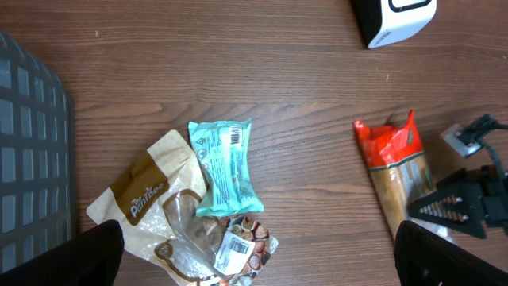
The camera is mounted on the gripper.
Q1. left or right of the jaws: the label at (235, 251)
A1. Left.

Q2. From the wrist camera view, is the teal packet at (219, 138) on the gripper's left side? Yes or no?
A2. Yes.

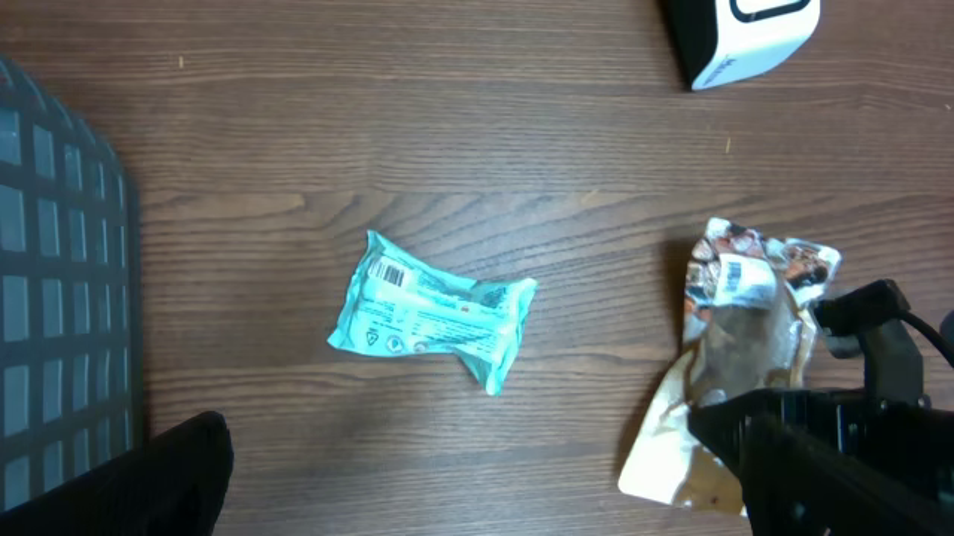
Q3. left or right of the jaws: the label at (747, 285)
A3. Right.

Q4. From the wrist camera view, is the teal packet at (419, 310) on the gripper's left side? Yes or no?
A4. Yes.

